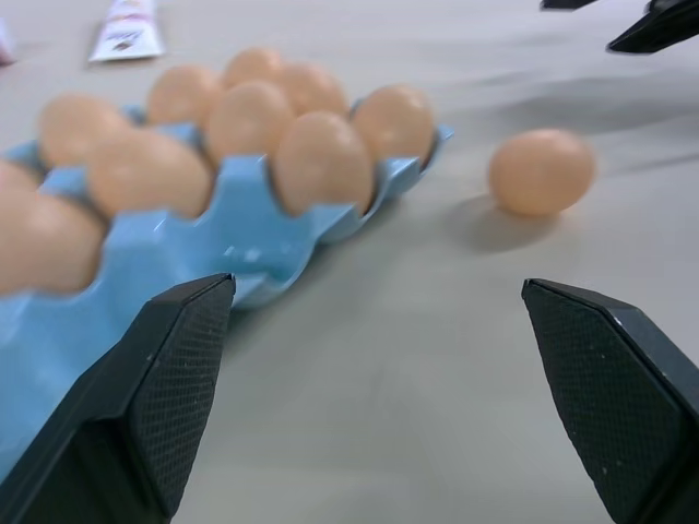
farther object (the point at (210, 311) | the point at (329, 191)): the point at (329, 191)
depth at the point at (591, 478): 8 centimeters
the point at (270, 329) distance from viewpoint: 16 centimeters
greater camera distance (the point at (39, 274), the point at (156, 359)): the point at (39, 274)
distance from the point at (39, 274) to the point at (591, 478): 15 centimeters
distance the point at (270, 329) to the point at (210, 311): 8 centimeters
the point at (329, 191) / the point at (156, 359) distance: 12 centimeters
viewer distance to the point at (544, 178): 19 centimeters
